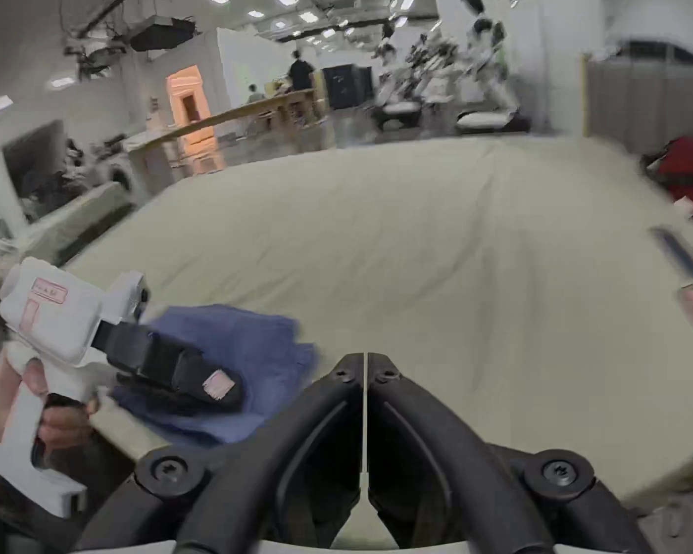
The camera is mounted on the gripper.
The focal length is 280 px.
For this image, is the camera closer to the green sheet at <431, 257> or not, when compared with point <272, 207>? (yes/no)
=> Yes.
how far away is the green sheet at <431, 257> from point <272, 207>
In metres, please. Leave out the unit.
=> 0.43
Figure out whether point <184, 52> or point <554, 164> is nearer the camera.
=> point <554, 164>
Give the range difference of point <442, 104> relative to point <409, 224>. In metres, please. Leave out the unit.
=> 2.14
what depth is point <389, 138> at
In metres, please. Leave out the unit.
=> 3.21
Find the distance between point <507, 122> and the camera. In metres, please. Leave out the unit.
=> 1.86
